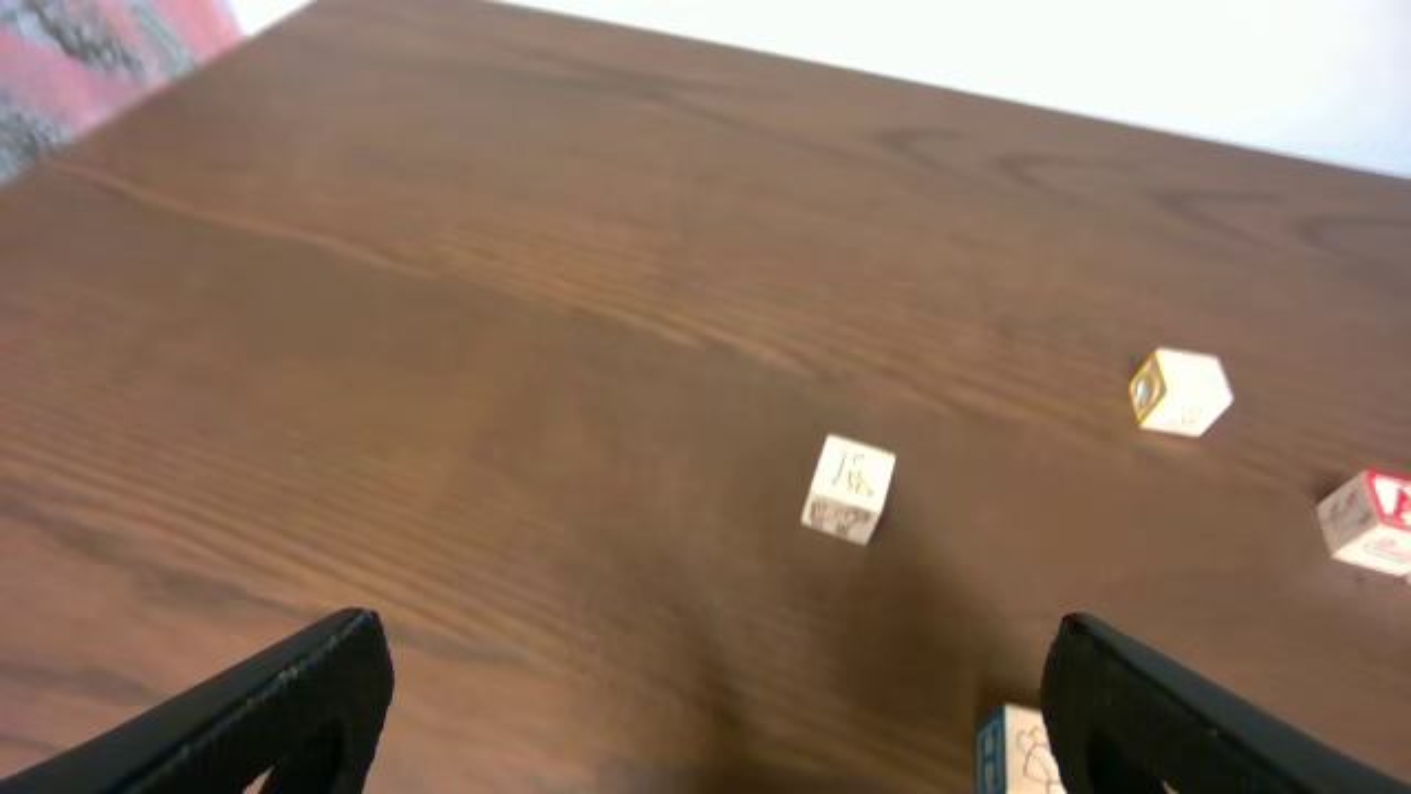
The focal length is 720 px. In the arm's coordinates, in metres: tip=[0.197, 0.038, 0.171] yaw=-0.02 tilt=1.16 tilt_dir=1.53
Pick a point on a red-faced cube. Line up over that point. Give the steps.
Red-faced cube: at (1363, 514)
Where the gripper would land: below the image
Gap right in the image: about 0.295 m
Gap up in the image: about 0.128 m
Image right, in the arm's axes = (cos(yaw), sin(yaw)) = (cos(-0.02), sin(-0.02)) = (1.000, -0.020)
Image up, in the arm's axes = (-sin(yaw), cos(yaw)) = (0.020, 1.000)
Move = gap right * image right + gap up * image up = 0.295 * (1.000, -0.020) + 0.128 * (0.020, 1.000) = (0.298, 0.122) m
Goal = tip + move = (0.197, 0.038) + (0.298, 0.122) = (0.495, 0.160) m
Distance to move = sqrt(0.298^2 + 0.122^2) = 0.322 m
Lined up already (within 0.02 m)? 0.322 >= 0.02, so no
